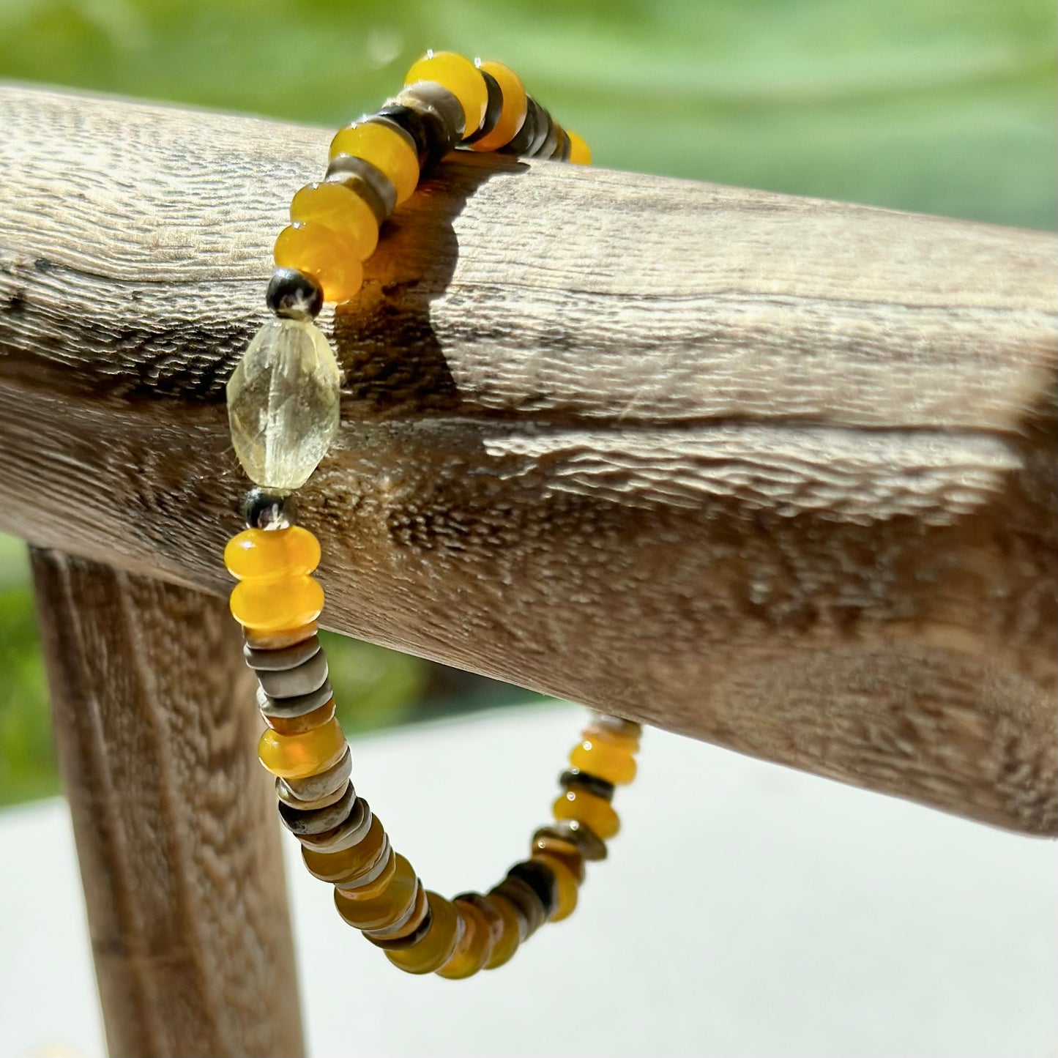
length (the beaded bracelet at pixel column 288, row 553) = 7 cm
